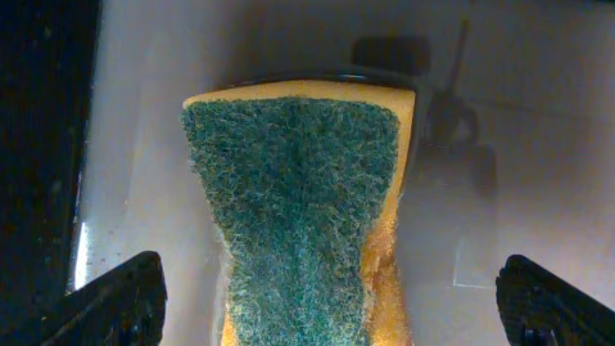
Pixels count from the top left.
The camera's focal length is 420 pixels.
### Sideways move to line up with the sponge, please.
Roughly 0.6 cm to the left.

### In the image, to point at the sponge, up or down for the end effector?
Should be up.

### Distance the end effector must still advance to draw level with the sponge?
It's 0.9 cm.

